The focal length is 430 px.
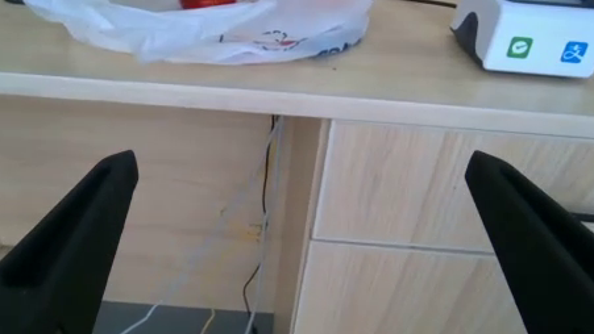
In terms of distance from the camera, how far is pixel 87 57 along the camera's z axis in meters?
0.356

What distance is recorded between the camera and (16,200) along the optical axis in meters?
1.039

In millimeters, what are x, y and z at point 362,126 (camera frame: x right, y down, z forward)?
(52, -30, 348)

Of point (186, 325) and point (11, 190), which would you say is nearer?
point (11, 190)

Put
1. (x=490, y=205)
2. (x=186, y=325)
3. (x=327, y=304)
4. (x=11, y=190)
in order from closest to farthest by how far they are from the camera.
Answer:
(x=490, y=205)
(x=327, y=304)
(x=11, y=190)
(x=186, y=325)

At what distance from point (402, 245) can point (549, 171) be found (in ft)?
0.461

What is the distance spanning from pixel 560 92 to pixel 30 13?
19.88 inches

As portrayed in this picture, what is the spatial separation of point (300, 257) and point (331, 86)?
18.6 cm

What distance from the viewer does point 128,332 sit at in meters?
1.169

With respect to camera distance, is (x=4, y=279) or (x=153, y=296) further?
(x=153, y=296)

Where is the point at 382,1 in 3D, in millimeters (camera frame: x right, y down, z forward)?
(111, -212, 577)

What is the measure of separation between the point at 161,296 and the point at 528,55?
113.6cm

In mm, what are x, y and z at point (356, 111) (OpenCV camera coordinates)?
(46, -41, 337)

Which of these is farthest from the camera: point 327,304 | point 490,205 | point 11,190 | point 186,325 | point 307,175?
point 186,325

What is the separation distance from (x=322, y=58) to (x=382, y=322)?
0.302m

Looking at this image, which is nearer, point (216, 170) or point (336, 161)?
point (336, 161)

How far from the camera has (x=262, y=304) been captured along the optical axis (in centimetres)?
122.5

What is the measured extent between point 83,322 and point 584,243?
0.363 ft

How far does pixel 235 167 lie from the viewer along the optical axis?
0.951 m

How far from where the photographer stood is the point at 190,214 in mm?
1037

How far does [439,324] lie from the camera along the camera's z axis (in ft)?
1.630

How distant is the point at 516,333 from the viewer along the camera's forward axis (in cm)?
50.5

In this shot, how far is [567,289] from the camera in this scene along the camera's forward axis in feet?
0.296
